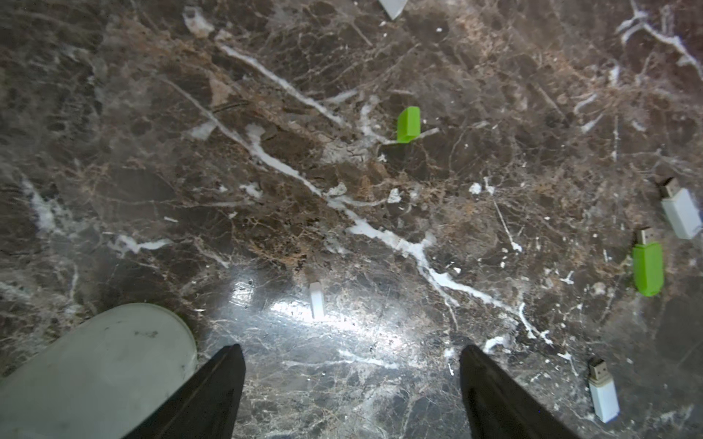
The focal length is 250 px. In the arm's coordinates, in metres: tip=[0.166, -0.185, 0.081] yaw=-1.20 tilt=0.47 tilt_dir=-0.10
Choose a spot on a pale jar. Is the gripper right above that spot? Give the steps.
Pale jar: pixel (95, 372)
Spot straight below the gripper: (324, 293)
Error right in the picture ~ -0.100 m
Error up in the picture ~ -0.008 m
Picture right, in the arm's axes = (cos(yaw), sin(yaw)) = (cos(-1.20), sin(-1.20)) = (0.362, -0.932)
Picture up, in the arm's axes = (-sin(yaw), cos(yaw)) = (0.932, 0.362)
Move = error right * picture right + error up * picture up = -0.100 * (0.362, -0.932) + (-0.008) * (0.932, 0.362) = (-0.044, 0.090) m
New position = tip + move = (0.166, -0.185) + (-0.044, 0.090) = (0.122, -0.095) m
Distance to move = sqrt((-0.044)**2 + 0.090**2) = 0.100 m
Lined up (within 0.02 m)? 0.100 >= 0.02, so no
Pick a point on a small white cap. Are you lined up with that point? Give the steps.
Small white cap: pixel (316, 300)
Spot straight below the gripper: (324, 293)
Error right in the picture ~ -0.005 m
Error up in the picture ~ -0.005 m
Picture right, in the arm's axes = (cos(yaw), sin(yaw)) = (cos(-1.20), sin(-1.20)) = (0.362, -0.932)
Picture up, in the arm's axes = (-sin(yaw), cos(yaw)) = (0.932, 0.362)
Move = error right * picture right + error up * picture up = -0.005 * (0.362, -0.932) + (-0.005) * (0.932, 0.362) = (-0.006, 0.003) m
New position = tip + move = (0.166, -0.185) + (-0.006, 0.003) = (0.160, -0.182) m
Distance to move = sqrt((-0.006)**2 + 0.003**2) = 0.007 m
Lined up (within 0.02 m)? 0.007 < 0.02, so yes
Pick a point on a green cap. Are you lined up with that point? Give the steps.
Green cap: pixel (408, 124)
Spot straight below the gripper: (324, 293)
Error right in the picture ~ 0.050 m
Error up in the picture ~ 0.100 m
Picture right, in the arm's axes = (cos(yaw), sin(yaw)) = (cos(-1.20), sin(-1.20)) = (0.362, -0.932)
Picture up, in the arm's axes = (-sin(yaw), cos(yaw)) = (0.932, 0.362)
Move = error right * picture right + error up * picture up = 0.050 * (0.362, -0.932) + 0.100 * (0.932, 0.362) = (0.111, -0.010) m
New position = tip + move = (0.166, -0.185) + (0.111, -0.010) = (0.277, -0.195) m
Distance to move = sqrt(0.111**2 + (-0.010)**2) = 0.111 m
Lined up (within 0.02 m)? 0.111 >= 0.02, so no
